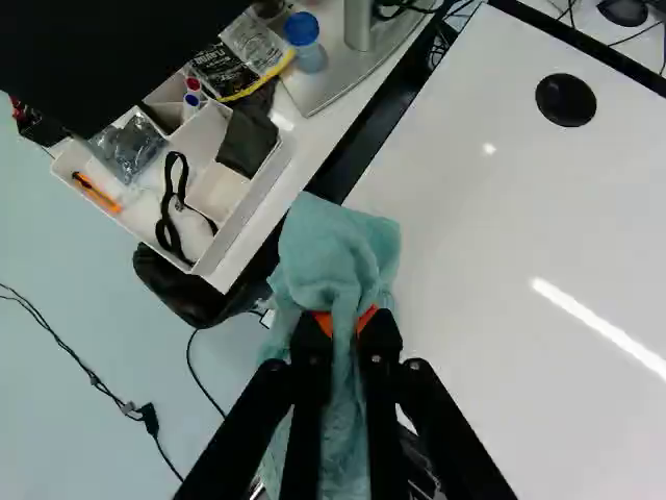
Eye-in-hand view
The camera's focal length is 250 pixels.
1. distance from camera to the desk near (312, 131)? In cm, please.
42.8 centimetres.
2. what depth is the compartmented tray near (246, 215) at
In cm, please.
39.8 centimetres.
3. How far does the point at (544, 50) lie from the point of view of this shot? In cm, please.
36.6 centimetres.
